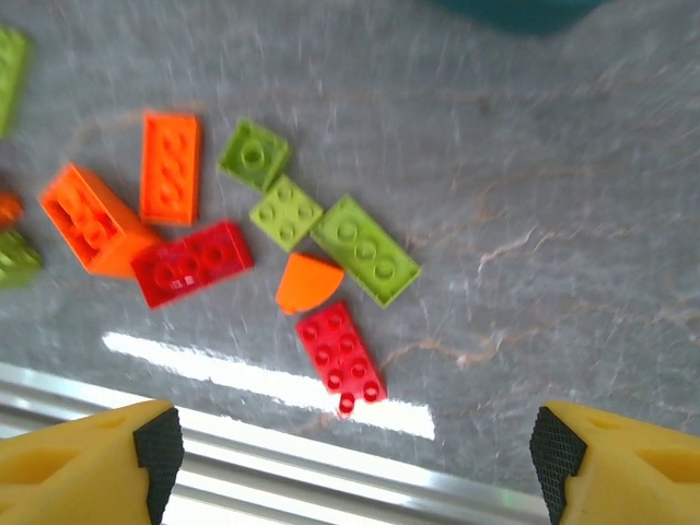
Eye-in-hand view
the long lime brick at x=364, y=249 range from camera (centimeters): 25.7
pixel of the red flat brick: x=342, y=357
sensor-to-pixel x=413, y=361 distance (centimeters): 27.0
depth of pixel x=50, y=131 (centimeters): 27.1
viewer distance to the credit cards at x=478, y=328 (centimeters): not visible
